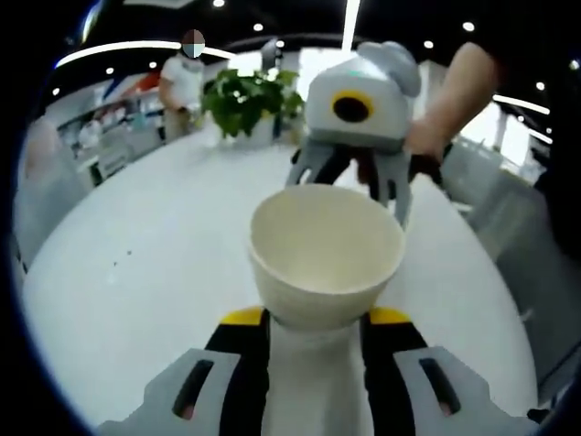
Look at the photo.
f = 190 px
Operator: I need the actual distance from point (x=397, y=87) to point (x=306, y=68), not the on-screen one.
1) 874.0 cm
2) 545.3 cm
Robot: 2) 545.3 cm
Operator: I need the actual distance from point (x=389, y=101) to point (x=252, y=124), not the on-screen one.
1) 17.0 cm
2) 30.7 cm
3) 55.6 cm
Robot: 3) 55.6 cm
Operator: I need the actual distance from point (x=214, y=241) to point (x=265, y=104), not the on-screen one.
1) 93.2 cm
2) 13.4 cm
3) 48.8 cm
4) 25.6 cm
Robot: 3) 48.8 cm
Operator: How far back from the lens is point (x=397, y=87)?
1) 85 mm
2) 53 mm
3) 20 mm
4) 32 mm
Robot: 1) 85 mm
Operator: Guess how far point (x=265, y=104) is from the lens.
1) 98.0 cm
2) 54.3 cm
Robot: 2) 54.3 cm
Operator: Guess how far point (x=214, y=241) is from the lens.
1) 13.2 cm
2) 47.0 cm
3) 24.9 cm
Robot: 3) 24.9 cm
